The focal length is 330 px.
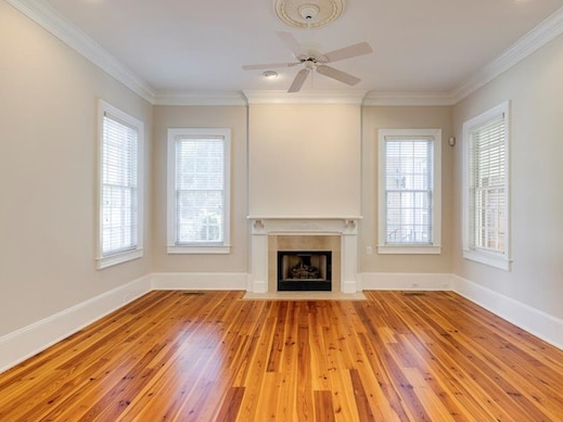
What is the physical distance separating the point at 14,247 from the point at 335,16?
3.28m

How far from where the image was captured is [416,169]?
504 cm

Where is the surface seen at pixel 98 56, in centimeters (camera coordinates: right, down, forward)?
(-201, -170, 374)

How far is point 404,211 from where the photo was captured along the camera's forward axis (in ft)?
16.5

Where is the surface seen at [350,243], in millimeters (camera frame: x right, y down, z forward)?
(1057, 489, 4882)

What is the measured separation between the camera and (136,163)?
15.5 feet

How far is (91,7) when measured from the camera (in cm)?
297

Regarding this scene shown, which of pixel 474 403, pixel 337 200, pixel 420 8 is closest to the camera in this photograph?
pixel 474 403

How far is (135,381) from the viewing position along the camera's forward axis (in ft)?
8.04

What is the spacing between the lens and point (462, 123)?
4602 millimetres

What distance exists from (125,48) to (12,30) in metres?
1.13

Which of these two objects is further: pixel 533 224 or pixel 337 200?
pixel 337 200

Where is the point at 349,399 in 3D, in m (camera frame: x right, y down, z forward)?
(0.45, 1.24, 2.13)

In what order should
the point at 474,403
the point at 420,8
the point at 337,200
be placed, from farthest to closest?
the point at 337,200, the point at 420,8, the point at 474,403

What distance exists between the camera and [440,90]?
472 centimetres

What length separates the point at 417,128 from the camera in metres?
4.97

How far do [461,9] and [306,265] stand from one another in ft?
12.3

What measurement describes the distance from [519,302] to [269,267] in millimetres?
3160

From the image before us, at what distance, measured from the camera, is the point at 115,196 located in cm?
426

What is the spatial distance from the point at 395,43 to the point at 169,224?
13.0 ft

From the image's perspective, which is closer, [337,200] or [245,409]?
[245,409]

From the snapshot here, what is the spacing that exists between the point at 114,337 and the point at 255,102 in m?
3.54

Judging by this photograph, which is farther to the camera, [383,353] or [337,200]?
[337,200]
